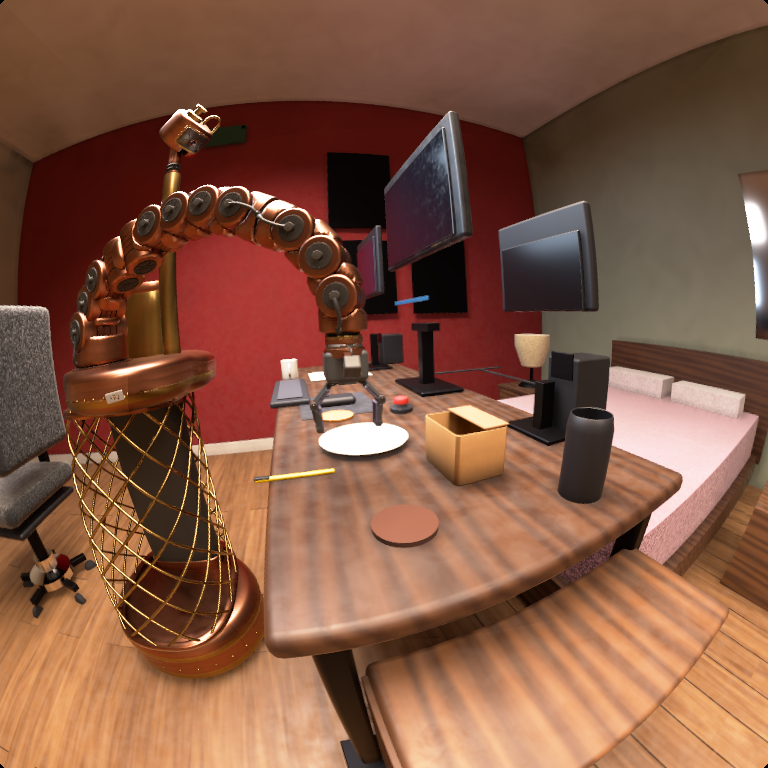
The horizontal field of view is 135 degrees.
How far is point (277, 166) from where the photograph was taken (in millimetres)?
2243

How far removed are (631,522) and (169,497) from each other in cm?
119.4

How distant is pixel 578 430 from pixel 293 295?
246.1 cm

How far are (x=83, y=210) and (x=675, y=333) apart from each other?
16.617 feet

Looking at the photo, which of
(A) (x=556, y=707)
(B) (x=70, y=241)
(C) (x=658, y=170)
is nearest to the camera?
(A) (x=556, y=707)

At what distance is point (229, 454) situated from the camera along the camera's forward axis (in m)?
2.51

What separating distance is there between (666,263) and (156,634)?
3446mm

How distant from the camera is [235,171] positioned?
214.9 centimetres

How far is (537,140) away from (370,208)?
2.17 metres

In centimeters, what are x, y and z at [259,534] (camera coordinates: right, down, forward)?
(-63.7, 77.0, 146.3)

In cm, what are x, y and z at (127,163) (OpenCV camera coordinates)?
(-231.4, -198.9, 179.9)

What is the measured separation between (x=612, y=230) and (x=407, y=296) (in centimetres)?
197.4

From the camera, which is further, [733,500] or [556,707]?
[733,500]

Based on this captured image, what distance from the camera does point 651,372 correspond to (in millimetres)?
1933

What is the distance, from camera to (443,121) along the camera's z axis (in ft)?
2.57

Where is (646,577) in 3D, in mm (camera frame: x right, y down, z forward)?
(461, 340, 367)

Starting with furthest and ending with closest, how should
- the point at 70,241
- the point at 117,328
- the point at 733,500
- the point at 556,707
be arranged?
the point at 70,241
the point at 733,500
the point at 117,328
the point at 556,707

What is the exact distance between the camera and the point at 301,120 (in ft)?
7.21

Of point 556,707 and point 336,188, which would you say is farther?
point 336,188

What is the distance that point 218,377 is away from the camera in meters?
2.44

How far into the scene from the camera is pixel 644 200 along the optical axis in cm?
171.1

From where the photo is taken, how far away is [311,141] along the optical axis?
2270 millimetres

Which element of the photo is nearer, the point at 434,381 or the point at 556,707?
the point at 556,707
